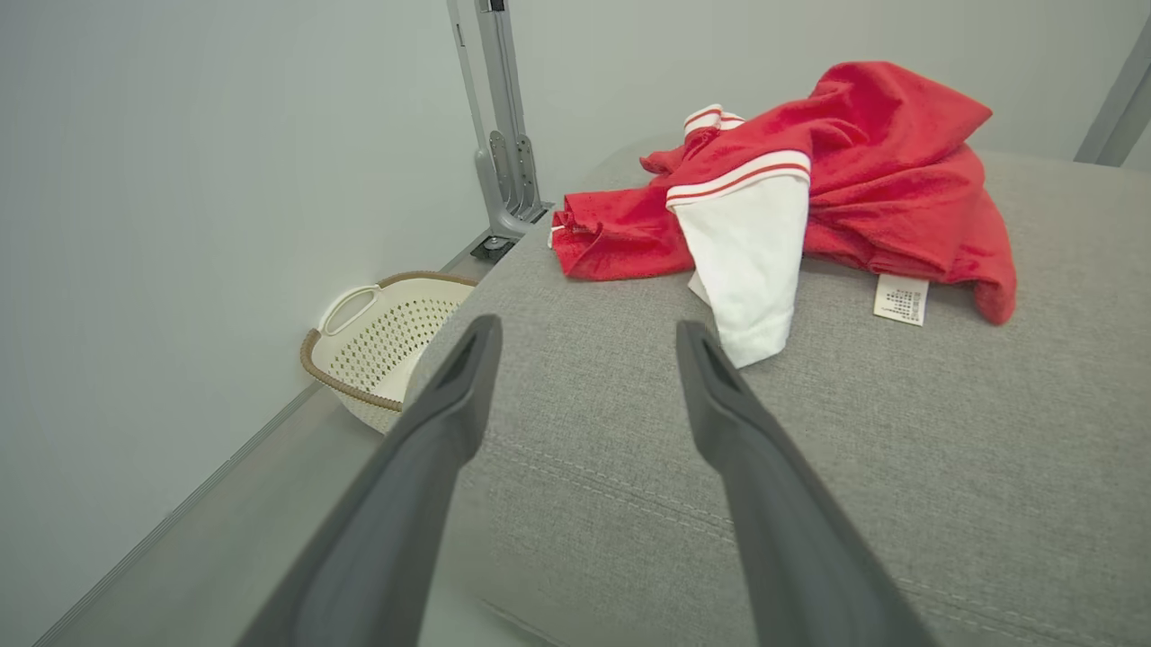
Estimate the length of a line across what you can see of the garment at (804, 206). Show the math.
True span ≈ 26.2 cm
Edge pixels: (554, 234), (982, 187)
Span in the image = √((982 - 554)² + (234 - 187)²) = 431 px
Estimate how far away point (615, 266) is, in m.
0.297
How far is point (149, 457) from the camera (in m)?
0.452
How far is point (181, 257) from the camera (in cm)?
44.2
